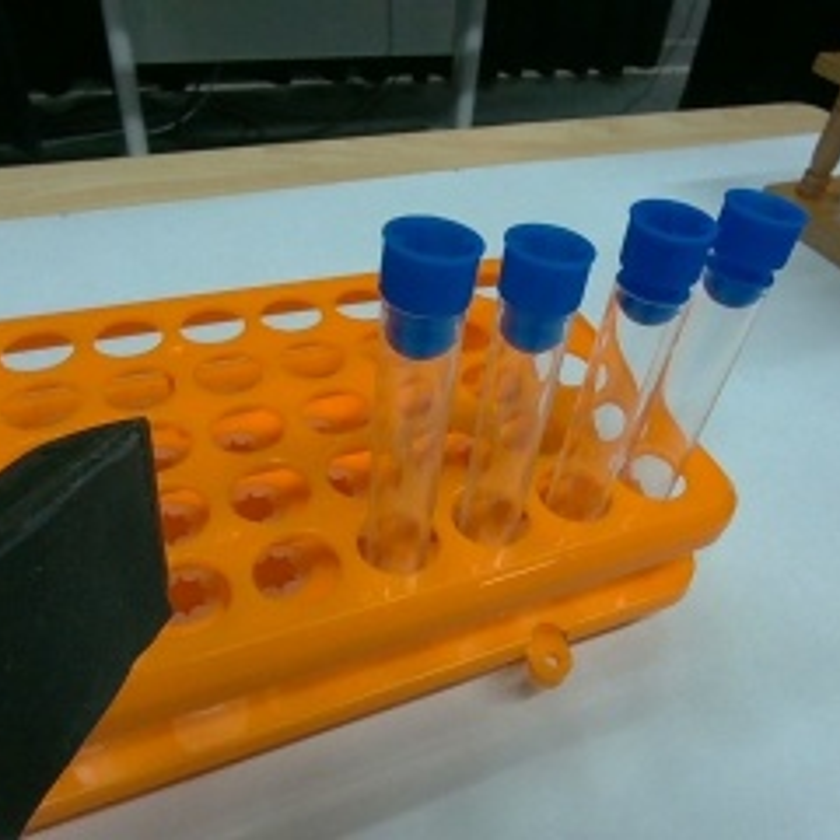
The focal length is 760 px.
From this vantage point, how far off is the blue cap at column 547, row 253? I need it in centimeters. The depth is 13.4 cm.
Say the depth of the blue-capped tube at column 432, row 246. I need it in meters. Approximately 0.124 m.
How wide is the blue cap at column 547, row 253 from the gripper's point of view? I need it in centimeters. Just about 1.4 cm.
